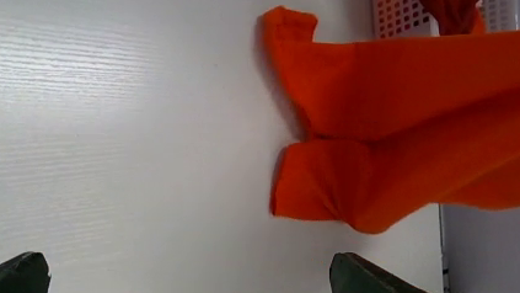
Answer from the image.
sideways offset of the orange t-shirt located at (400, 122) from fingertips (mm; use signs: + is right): 204
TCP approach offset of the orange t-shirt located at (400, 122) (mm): 293
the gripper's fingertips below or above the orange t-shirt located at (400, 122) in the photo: below
